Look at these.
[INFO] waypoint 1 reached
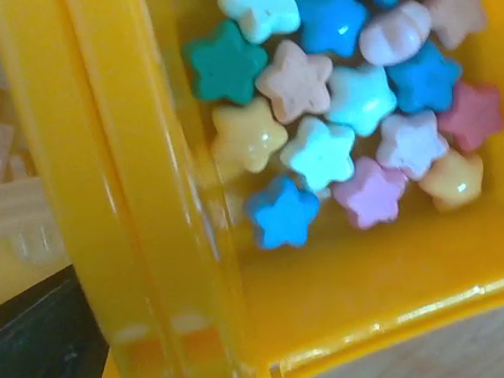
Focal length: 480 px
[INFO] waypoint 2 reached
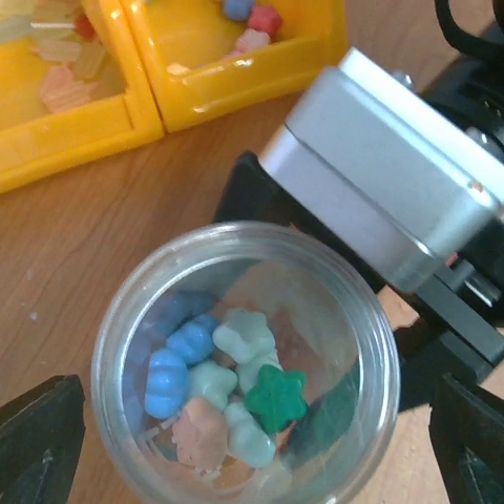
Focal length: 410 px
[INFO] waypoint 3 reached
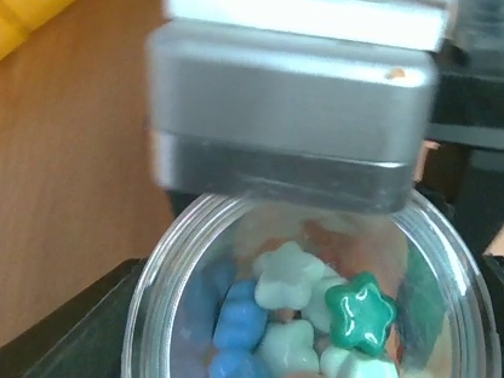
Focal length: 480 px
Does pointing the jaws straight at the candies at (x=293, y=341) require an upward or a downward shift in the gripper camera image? down
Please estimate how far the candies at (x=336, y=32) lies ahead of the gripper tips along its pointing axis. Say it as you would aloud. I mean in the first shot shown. six centimetres
